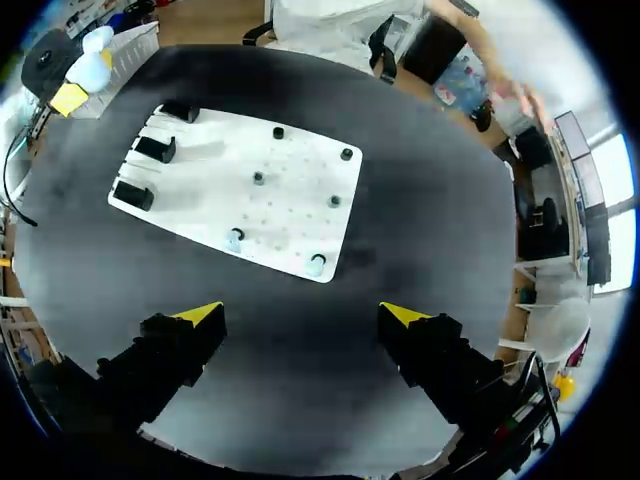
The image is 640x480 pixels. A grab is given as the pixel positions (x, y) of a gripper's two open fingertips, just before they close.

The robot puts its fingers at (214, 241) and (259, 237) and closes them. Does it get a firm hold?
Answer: Yes

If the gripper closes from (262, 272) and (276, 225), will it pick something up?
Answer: No

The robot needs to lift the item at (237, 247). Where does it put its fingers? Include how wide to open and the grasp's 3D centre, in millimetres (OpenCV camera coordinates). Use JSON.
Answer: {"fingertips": [[220, 243], [254, 241]], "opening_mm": 34, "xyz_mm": [-67, 8, 192]}

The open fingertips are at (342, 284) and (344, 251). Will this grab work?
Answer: No

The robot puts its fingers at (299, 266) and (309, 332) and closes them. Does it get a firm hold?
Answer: No

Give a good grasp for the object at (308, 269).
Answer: [[308, 232], [321, 299]]

